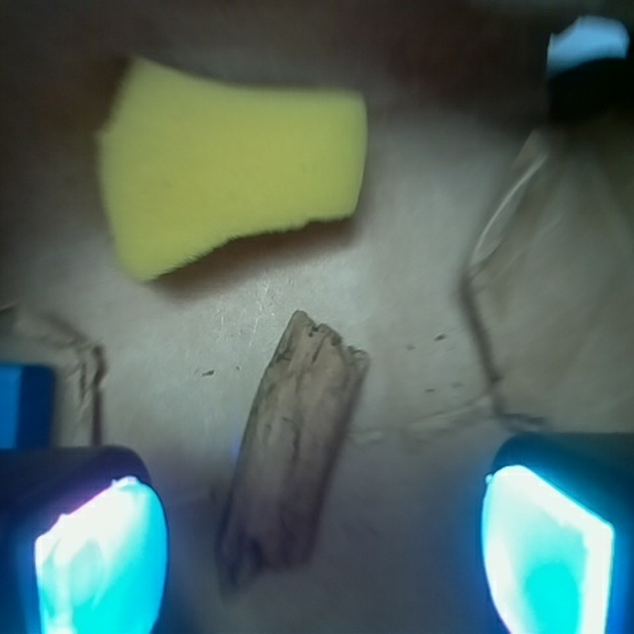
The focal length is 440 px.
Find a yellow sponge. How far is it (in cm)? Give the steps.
Pixel: (209, 164)
Endpoints: (99, 162), (356, 203)
Size in pixels = √((356 - 99)² + (203 - 162)²) = 260 px
Real size ≈ 5.3 cm
Depth = focal length × real size / size in pixels = 440 × 5.3 / 260 = 9.0 cm
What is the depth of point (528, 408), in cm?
11.1
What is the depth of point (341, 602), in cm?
10.6
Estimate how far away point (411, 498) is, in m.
0.11
